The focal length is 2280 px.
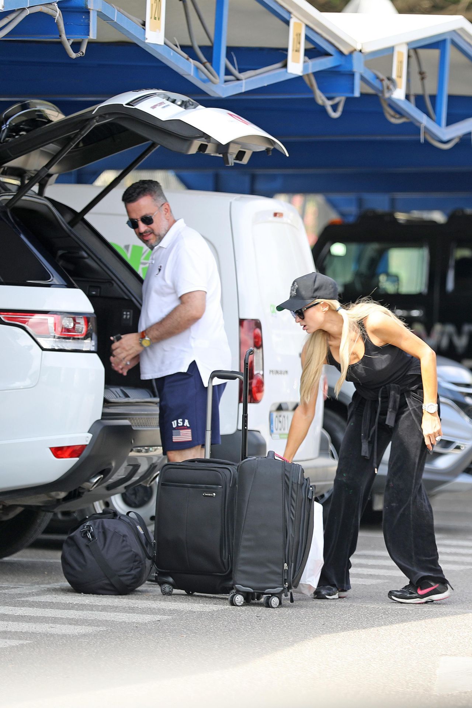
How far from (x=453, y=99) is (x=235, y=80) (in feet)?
27.0

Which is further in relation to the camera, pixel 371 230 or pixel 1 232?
pixel 371 230

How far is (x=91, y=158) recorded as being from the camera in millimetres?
13703

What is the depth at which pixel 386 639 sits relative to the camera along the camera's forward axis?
9.67m

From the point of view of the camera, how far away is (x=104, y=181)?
54.8 metres

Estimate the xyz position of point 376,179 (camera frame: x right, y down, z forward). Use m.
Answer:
(2.11, -2.62, 34.22)

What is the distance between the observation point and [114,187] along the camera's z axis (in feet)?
45.6

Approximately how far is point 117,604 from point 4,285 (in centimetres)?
165

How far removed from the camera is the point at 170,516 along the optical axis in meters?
11.3

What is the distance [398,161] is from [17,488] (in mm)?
17489

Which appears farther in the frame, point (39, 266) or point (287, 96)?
point (287, 96)

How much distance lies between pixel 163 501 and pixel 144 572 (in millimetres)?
440

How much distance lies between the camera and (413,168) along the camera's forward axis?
28.9 m

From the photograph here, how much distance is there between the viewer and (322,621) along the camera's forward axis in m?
10.4

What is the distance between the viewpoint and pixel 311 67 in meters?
17.5

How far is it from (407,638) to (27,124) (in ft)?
14.0

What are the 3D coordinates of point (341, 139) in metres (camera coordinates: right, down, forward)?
(1.26, -2.56, 27.30)

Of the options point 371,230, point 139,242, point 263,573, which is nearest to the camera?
point 263,573

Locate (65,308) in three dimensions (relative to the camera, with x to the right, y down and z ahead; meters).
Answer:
(-0.85, -0.22, 11.33)

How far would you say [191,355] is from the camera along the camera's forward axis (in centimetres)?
1240

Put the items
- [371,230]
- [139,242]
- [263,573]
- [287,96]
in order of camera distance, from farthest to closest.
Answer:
[371,230]
[287,96]
[139,242]
[263,573]

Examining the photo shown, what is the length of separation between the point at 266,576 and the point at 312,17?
7.15m

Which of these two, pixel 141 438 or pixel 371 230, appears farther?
pixel 371 230
